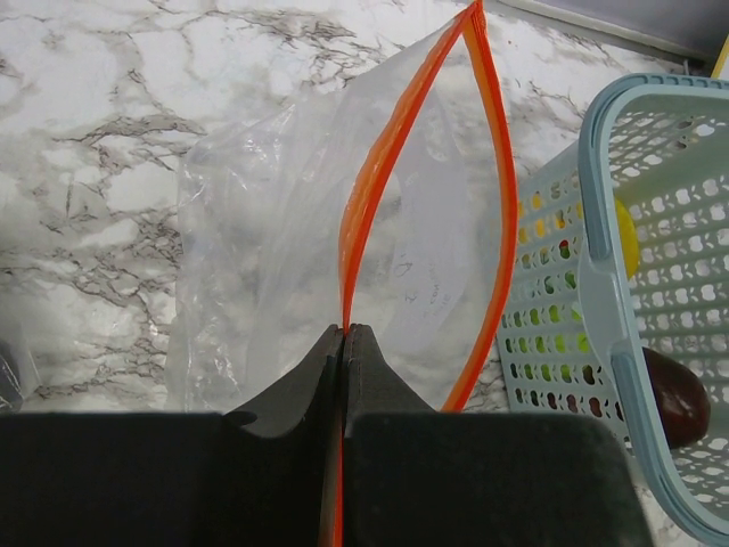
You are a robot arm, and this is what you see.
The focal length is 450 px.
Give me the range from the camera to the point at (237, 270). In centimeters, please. The camera is 35.7 centimeters from the point at (237, 270).
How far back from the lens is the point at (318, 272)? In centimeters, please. The camera is 37.4 centimeters from the point at (318, 272).
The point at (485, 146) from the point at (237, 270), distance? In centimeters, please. About 27.9 centimeters, straight-line.
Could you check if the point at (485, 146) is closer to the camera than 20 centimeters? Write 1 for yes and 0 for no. 0
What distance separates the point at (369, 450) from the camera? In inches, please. Depth: 1.2 inches.
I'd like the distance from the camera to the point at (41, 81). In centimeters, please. I'd say 33.3 centimeters.
